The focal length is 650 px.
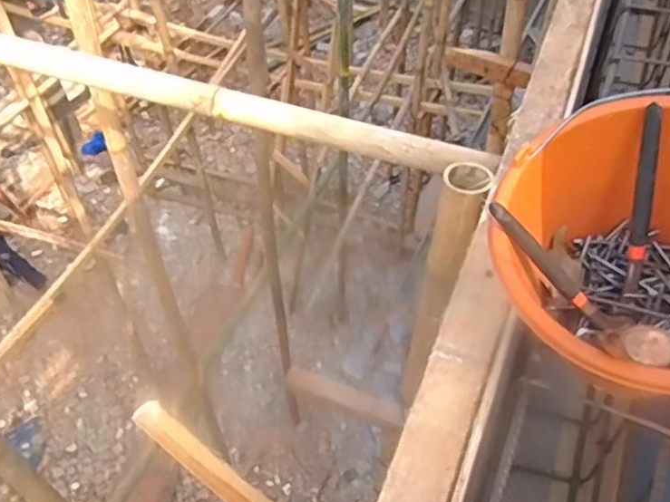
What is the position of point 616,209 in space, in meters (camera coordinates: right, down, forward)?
(0.260, -0.038, 0.594)

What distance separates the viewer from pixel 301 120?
1.024m

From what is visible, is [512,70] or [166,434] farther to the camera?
[512,70]

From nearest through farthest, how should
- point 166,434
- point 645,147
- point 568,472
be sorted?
1. point 645,147
2. point 166,434
3. point 568,472

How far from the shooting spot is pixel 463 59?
1816 millimetres

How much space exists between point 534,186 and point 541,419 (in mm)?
612

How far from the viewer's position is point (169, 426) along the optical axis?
26.88 inches

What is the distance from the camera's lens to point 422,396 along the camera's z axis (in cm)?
56.4

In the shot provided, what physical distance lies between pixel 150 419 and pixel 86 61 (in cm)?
71.0

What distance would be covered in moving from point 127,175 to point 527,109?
4.620 feet

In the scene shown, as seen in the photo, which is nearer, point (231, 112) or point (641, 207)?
point (641, 207)

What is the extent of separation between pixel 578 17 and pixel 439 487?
75.8 cm

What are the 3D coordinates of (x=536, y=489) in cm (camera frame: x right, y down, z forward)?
(30.6, 36.3, 97.7)

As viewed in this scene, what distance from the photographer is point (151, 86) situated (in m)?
1.100

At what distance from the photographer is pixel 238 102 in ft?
3.432

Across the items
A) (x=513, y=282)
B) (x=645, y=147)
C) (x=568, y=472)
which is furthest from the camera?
(x=568, y=472)

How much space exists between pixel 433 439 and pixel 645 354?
25.7 centimetres

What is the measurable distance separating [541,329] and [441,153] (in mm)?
559

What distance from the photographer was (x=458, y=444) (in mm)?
535

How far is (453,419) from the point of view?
0.550m

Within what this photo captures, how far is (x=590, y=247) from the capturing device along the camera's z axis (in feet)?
2.025

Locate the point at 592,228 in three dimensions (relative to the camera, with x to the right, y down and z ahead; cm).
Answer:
(24.8, -2.1, 62.0)

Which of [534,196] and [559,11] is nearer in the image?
[534,196]
